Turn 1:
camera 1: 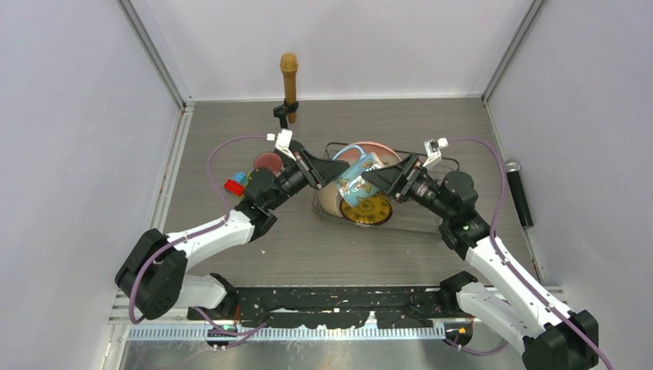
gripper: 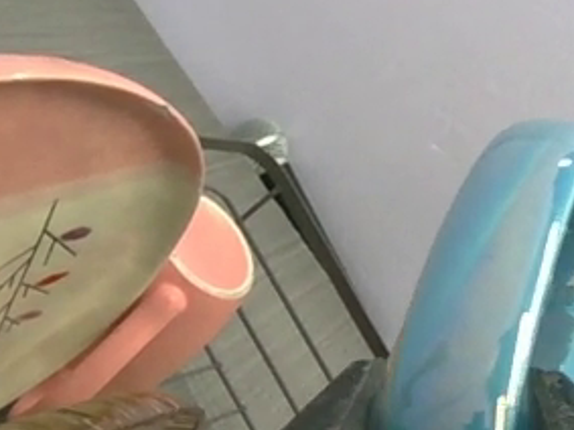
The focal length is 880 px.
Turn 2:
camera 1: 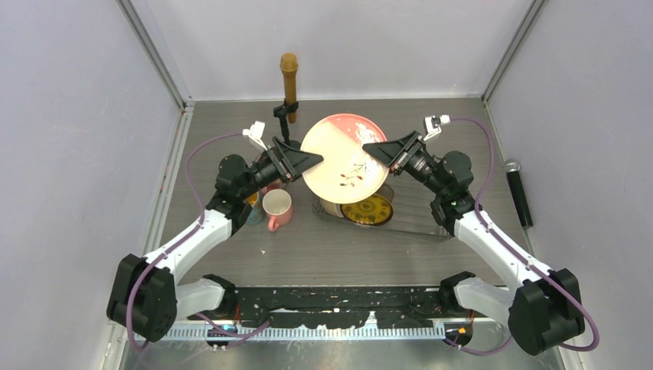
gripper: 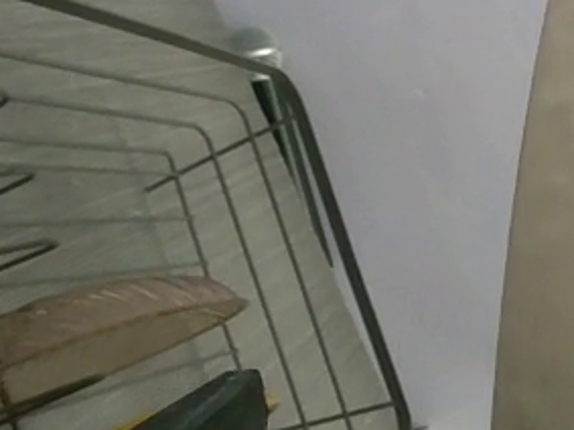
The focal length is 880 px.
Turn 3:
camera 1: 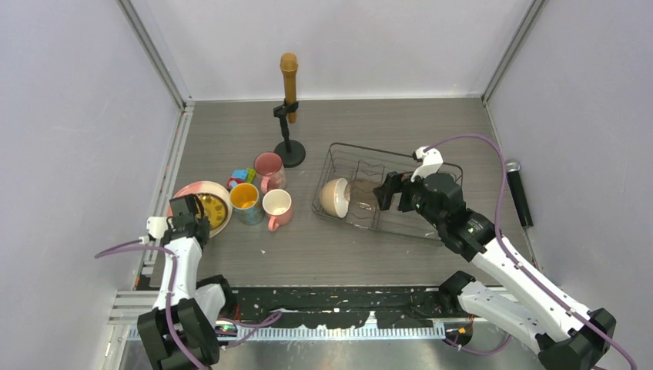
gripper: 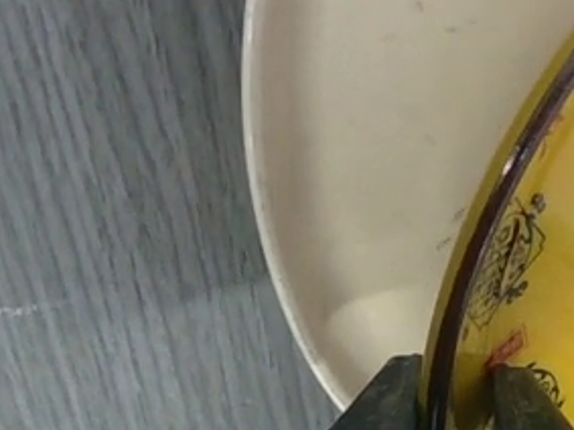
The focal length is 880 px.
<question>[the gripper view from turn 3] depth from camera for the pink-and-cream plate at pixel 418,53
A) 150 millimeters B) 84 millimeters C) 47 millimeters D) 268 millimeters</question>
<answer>A)</answer>
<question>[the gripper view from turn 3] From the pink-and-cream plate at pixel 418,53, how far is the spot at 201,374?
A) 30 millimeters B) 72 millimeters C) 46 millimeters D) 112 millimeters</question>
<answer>B)</answer>
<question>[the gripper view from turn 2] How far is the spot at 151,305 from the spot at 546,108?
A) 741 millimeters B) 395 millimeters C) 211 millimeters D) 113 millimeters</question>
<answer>C)</answer>
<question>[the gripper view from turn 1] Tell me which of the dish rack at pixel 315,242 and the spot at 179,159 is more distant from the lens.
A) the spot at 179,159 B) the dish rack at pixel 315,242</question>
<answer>B)</answer>
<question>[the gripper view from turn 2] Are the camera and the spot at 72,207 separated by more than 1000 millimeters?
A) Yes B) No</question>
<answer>B)</answer>
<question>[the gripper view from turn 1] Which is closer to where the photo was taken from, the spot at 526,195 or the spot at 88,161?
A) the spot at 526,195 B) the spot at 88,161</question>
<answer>A)</answer>
